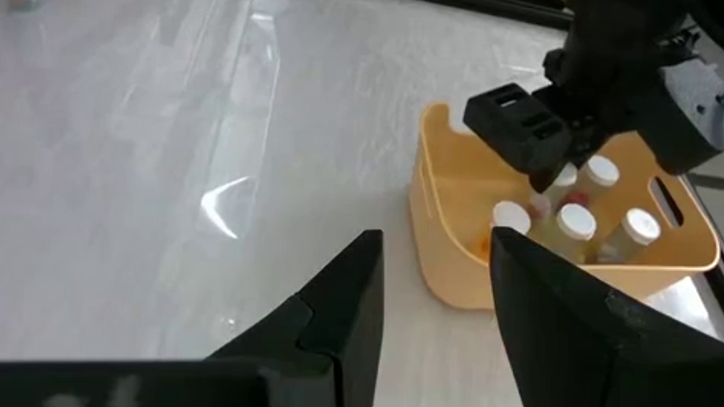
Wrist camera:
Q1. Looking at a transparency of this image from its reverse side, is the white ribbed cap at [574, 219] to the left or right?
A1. Left.

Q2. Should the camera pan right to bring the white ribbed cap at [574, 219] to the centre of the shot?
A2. Yes.

